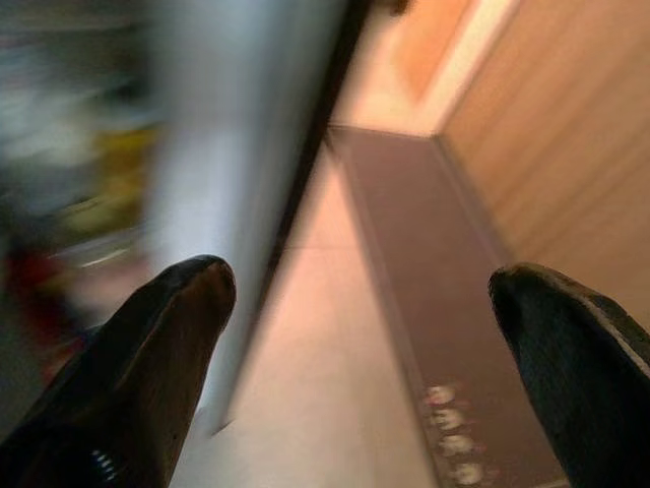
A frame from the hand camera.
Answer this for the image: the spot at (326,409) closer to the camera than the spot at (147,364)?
No.
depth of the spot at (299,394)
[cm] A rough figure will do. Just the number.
83
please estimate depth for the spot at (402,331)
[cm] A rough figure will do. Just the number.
95
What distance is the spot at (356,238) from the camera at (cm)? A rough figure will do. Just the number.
106
